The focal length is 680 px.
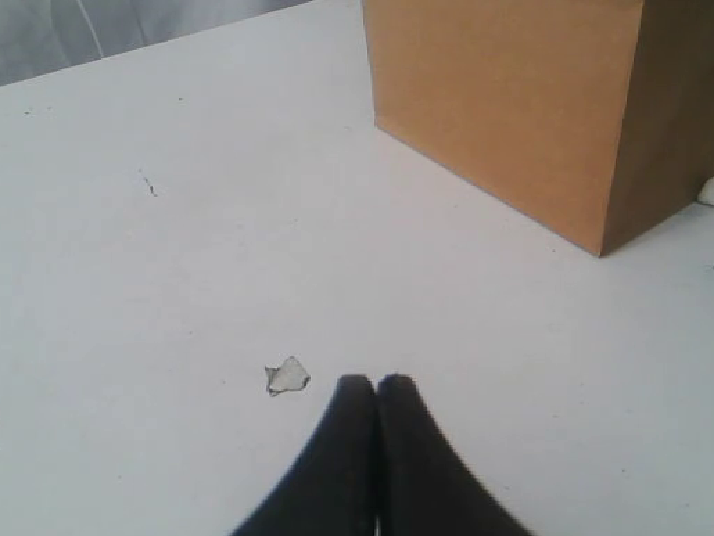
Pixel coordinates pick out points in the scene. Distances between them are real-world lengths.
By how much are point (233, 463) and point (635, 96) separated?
9.26 inches

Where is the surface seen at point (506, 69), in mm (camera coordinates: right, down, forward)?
(76, -101, 345)

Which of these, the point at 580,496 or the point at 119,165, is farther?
the point at 119,165

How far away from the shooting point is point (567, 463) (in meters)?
0.27

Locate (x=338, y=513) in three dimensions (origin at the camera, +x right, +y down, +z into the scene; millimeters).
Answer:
(-2, 27, 77)

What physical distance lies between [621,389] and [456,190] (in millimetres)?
173

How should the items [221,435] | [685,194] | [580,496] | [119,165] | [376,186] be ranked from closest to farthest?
[580,496] < [221,435] < [685,194] < [376,186] < [119,165]

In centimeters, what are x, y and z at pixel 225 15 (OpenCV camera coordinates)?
(-15.0, -28.7, 77.1)

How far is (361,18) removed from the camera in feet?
2.22

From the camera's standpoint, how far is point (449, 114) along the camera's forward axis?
1.328 feet

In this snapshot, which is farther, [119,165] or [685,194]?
[119,165]

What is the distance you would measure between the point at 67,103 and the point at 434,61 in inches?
14.55

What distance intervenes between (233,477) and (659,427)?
17.4cm

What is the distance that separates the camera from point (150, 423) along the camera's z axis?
31.5 cm

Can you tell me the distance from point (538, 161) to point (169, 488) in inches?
9.41

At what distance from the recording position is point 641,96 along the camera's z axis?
0.989ft

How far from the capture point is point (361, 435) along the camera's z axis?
0.09m

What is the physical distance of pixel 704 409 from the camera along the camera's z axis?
0.28 metres

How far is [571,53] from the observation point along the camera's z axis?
304mm

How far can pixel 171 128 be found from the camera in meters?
0.54

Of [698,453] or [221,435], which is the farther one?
[221,435]

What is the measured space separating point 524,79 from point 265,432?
0.21 meters

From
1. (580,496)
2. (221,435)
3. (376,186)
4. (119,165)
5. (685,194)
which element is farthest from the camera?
(119,165)
